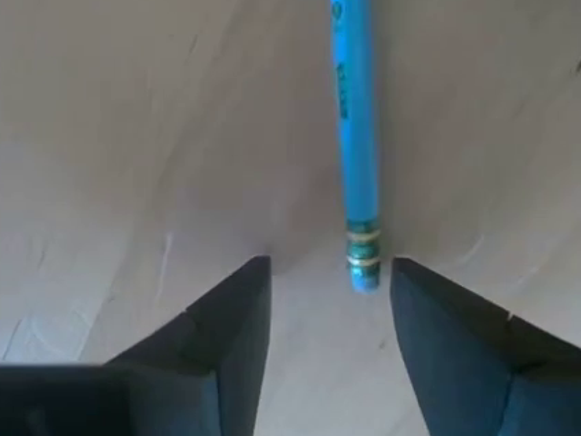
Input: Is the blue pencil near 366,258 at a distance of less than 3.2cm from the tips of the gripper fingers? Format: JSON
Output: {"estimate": true}
